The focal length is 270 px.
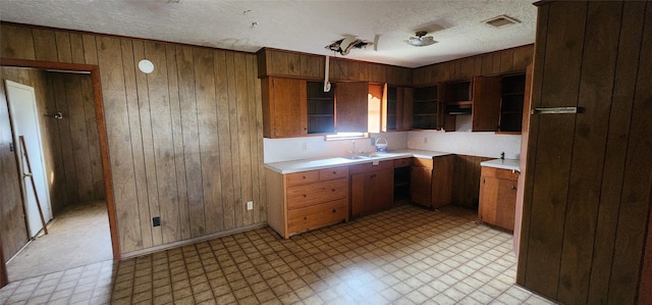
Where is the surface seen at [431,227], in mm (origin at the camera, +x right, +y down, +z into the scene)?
(1446, 1034, 3732)

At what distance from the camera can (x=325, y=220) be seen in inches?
147

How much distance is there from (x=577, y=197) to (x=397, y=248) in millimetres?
1737

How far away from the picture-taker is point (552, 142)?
205cm

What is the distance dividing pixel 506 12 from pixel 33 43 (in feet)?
13.9

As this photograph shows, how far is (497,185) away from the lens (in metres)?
3.53

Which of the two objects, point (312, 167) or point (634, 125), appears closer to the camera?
point (634, 125)

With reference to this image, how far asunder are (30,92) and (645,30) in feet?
21.2

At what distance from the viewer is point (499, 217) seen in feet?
11.7

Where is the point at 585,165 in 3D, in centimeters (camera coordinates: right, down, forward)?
(182, 9, 191)

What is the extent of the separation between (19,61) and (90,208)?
3.10 m

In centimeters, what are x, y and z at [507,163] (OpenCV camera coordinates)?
(240, 15, 360)

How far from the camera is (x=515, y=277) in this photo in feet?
8.09

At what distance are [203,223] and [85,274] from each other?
1163mm

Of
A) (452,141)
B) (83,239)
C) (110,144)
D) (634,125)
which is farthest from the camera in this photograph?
(452,141)

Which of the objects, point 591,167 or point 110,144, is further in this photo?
point 110,144

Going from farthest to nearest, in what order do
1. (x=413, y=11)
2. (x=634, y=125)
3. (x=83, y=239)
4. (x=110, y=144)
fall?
(x=83, y=239), (x=110, y=144), (x=413, y=11), (x=634, y=125)

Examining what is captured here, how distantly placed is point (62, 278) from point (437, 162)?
4.79 metres

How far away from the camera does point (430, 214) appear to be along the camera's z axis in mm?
4234

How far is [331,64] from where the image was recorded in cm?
392

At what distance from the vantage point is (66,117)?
15.7ft

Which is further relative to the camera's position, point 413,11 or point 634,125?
point 413,11

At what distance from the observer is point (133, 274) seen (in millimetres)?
2703
